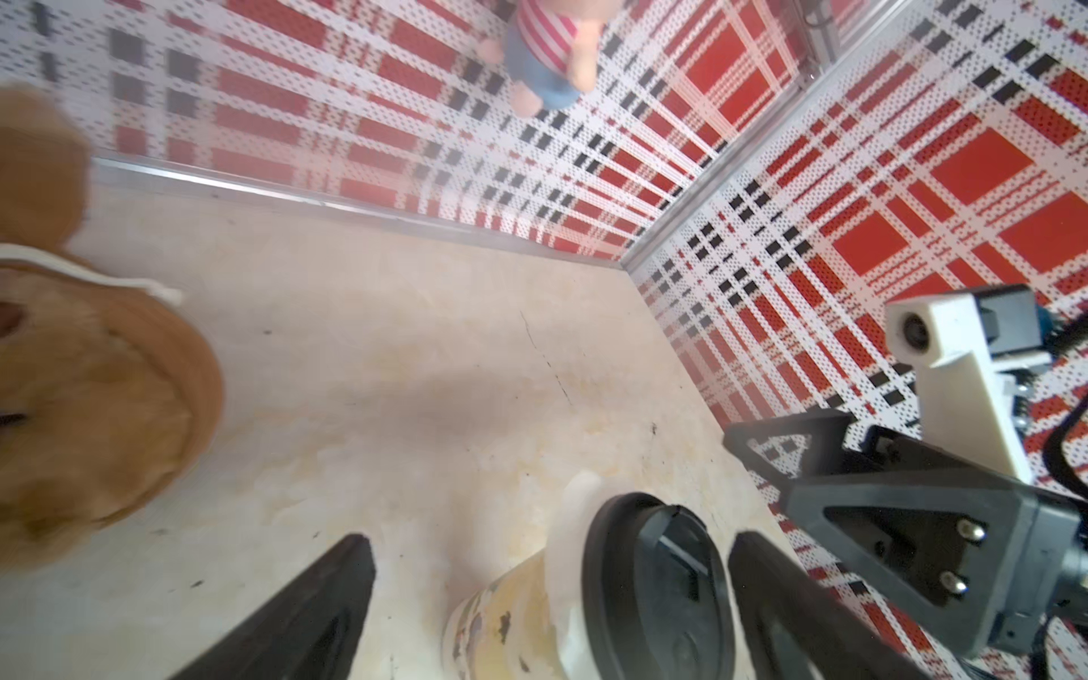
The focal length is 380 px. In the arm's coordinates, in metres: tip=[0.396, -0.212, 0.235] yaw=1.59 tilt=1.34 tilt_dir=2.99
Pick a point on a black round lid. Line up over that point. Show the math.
Black round lid: pixel (655, 591)
Going straight down, the gripper lands at: (326, 675)
Error right in the picture: about 0.083 m
Error up in the picture: about 0.012 m
Picture right, in the arm's axes = (cos(yaw), sin(yaw)) = (cos(1.59), sin(1.59)) = (-0.019, 1.000)
Picture up, in the arm's axes = (-sin(yaw), cos(yaw)) = (-1.000, -0.019)
Move = error right * picture right + error up * picture up = 0.083 * (-0.019, 1.000) + 0.012 * (-1.000, -0.019) = (-0.014, 0.083) m
Target = tip + move = (0.396, -0.212) + (-0.014, 0.083) = (0.382, -0.129) m
Length of the move = sqrt((-0.014)^2 + 0.083^2) = 0.084 m
Lined up before the move (within 0.02 m)? 0.084 >= 0.02, so no
